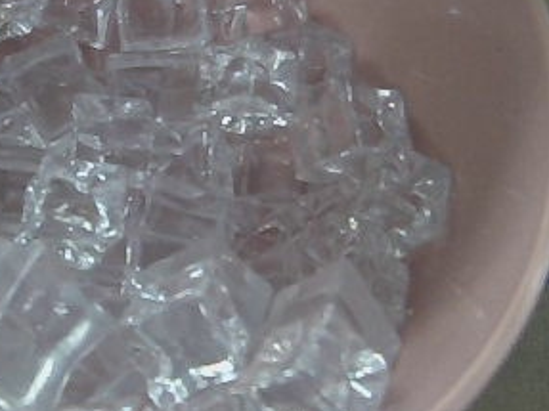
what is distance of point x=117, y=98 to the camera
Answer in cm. 21.0
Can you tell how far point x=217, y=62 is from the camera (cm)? 21.7
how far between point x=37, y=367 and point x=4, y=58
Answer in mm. 90
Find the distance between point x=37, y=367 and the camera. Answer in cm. 15.3
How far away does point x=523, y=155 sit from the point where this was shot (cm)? 18.6
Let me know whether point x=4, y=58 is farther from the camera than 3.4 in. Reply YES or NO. YES
